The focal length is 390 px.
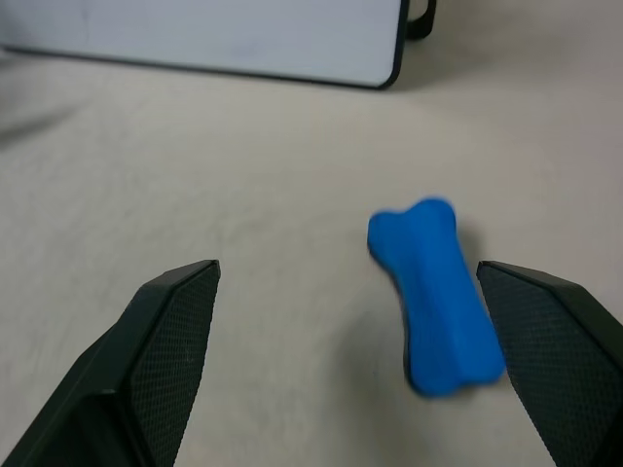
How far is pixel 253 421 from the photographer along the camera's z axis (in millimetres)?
136

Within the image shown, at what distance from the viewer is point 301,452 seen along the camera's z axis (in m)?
0.130

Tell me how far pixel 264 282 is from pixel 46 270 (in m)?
0.104

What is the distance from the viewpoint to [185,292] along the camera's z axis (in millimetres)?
79

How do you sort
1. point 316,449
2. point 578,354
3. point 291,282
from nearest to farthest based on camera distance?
point 578,354, point 316,449, point 291,282

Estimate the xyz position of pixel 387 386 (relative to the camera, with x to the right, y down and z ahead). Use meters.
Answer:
(0.030, 0.057, 0.142)

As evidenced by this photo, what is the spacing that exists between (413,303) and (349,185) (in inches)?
2.94

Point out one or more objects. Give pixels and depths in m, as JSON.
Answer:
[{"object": "eraser", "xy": [437, 296], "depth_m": 0.144}]

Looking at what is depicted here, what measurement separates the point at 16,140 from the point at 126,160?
7.7 centimetres

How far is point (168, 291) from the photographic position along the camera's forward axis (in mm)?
73

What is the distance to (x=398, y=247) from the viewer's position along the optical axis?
0.162 m

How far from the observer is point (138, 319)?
0.216 ft

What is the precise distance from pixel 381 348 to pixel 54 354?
0.133 meters

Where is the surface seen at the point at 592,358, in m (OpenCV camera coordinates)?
(0.047, 0.021, 0.063)

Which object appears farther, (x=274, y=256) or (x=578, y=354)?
(x=274, y=256)

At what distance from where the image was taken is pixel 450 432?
0.131 m

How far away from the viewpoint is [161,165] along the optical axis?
8.42 inches

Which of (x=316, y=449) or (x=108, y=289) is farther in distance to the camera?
(x=108, y=289)
